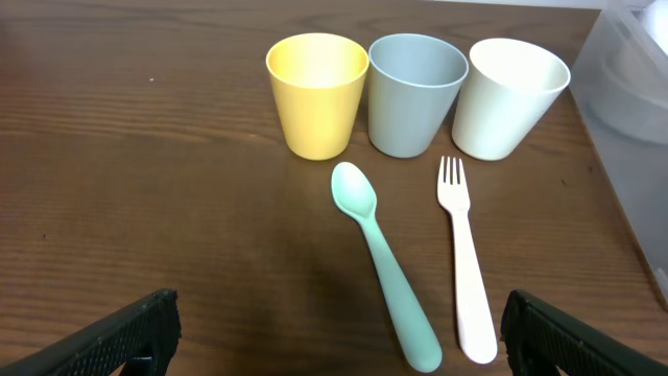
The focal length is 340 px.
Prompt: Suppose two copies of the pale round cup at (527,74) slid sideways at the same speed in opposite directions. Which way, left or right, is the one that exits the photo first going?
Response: right

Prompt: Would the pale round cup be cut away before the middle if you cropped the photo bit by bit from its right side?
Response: yes

